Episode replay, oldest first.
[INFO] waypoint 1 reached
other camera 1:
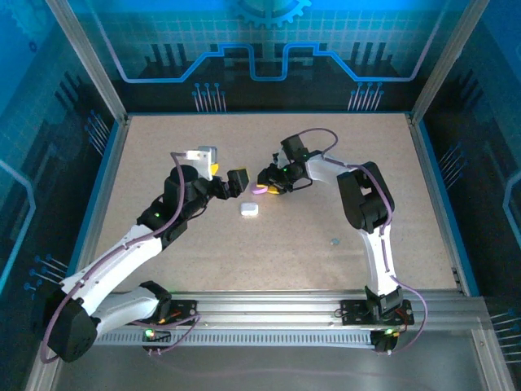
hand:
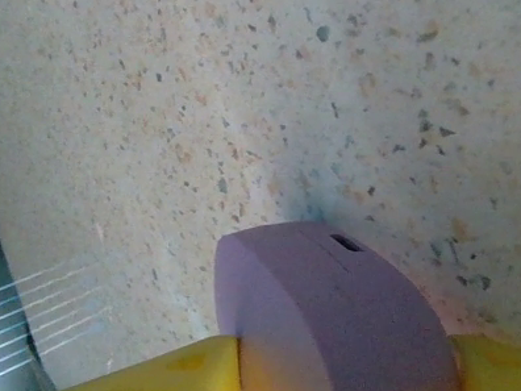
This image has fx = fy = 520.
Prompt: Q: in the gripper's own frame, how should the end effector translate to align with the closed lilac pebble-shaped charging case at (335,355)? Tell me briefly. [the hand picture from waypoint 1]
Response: 0.1 cm to the left and 1.7 cm up.

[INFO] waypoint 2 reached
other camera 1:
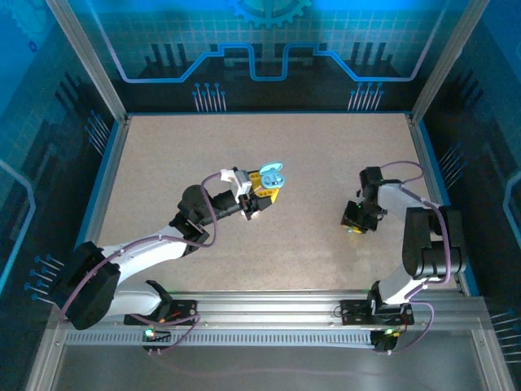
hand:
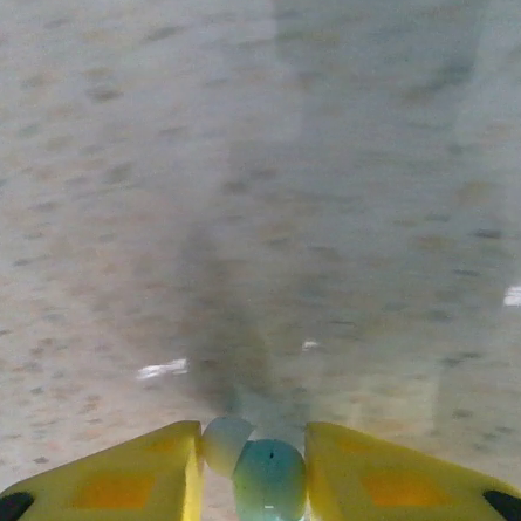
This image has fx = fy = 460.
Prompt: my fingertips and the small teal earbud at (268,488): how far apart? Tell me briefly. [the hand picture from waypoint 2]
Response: 1.0 cm away.

